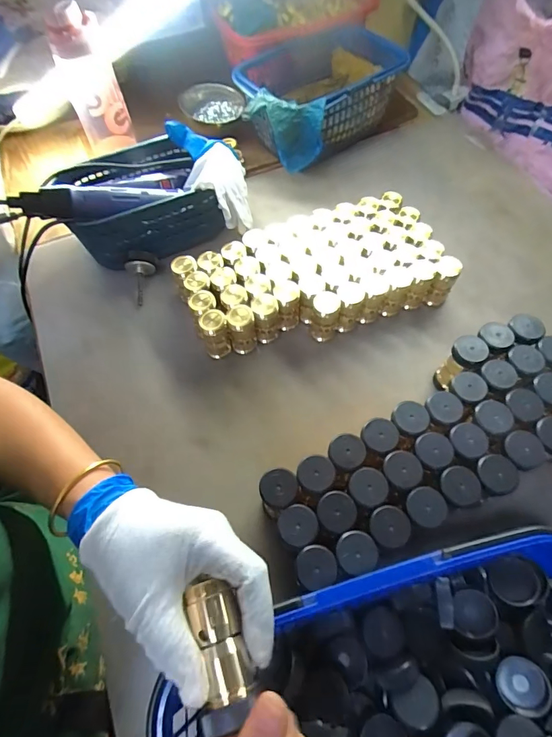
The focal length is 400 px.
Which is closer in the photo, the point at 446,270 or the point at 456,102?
the point at 446,270

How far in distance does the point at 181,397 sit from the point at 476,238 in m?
0.471

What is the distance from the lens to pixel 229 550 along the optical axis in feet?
0.767

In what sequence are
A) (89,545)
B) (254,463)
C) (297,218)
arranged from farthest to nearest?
(297,218) > (254,463) > (89,545)

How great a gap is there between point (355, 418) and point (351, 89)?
47.1cm

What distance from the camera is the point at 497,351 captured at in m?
0.416

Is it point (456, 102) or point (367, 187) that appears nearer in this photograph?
point (367, 187)

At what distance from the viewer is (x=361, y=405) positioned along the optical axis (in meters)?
0.459

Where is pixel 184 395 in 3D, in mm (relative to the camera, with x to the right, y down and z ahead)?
(-108, 32, 481)

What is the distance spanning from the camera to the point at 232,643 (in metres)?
0.218

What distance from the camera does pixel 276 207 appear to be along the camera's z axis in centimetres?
61.4

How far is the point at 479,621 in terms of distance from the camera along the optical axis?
310mm

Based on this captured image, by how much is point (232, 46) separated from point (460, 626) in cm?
87.9

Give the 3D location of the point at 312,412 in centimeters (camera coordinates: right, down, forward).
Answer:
(4.1, 5.0, 46.0)

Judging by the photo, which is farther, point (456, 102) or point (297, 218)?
point (456, 102)

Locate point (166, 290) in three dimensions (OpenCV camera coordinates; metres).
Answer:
(-0.150, -0.107, 0.555)

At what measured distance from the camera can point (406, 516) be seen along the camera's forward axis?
0.342 meters

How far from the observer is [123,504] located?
0.852 feet

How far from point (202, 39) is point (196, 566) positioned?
897 mm

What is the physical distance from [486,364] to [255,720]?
0.356 m

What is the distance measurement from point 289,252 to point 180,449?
27.1 cm

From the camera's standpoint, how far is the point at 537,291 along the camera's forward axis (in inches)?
21.07

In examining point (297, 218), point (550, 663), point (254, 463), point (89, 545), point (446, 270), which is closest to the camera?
point (89, 545)
